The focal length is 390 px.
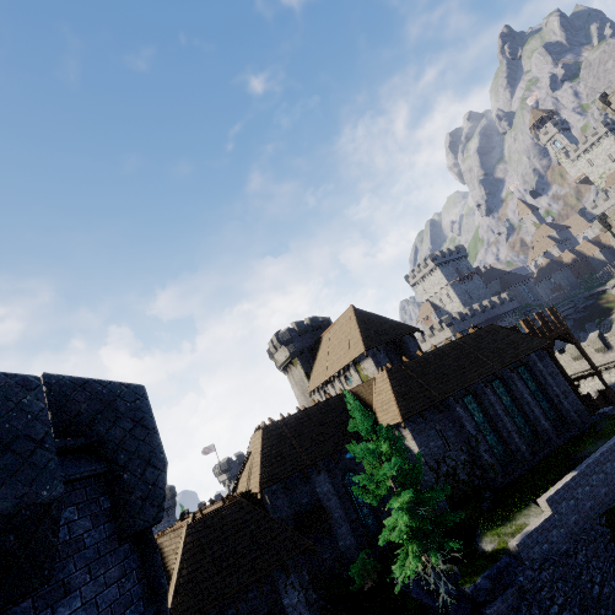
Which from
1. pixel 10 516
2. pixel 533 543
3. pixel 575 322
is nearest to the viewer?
pixel 10 516

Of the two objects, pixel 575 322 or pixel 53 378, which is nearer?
pixel 53 378

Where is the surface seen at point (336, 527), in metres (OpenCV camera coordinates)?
(1.67, 12.72, 23.97)

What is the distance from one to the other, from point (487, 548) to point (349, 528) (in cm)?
749

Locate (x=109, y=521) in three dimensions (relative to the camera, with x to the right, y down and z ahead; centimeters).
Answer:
(-237, 253, 480)

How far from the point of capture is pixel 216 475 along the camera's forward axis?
2988 inches

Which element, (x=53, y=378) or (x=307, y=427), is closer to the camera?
(x=53, y=378)

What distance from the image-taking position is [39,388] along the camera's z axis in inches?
153

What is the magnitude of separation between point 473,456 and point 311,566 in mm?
11760

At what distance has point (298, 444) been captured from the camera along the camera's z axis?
25725 millimetres

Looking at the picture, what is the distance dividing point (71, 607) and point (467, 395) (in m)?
27.4

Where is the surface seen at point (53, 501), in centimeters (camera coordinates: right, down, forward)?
(-226, 171, 353)

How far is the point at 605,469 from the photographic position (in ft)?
75.4

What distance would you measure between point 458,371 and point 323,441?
35.3 feet

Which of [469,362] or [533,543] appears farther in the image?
[469,362]

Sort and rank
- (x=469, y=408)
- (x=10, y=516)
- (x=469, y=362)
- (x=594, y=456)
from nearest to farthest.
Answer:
(x=10, y=516) → (x=594, y=456) → (x=469, y=408) → (x=469, y=362)

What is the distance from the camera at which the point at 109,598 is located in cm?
434

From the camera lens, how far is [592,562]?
20.0m

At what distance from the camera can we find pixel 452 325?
74725mm

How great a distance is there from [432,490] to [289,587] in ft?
26.5

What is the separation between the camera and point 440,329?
76602 mm

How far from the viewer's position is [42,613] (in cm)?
356

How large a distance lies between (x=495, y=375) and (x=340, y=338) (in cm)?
1766
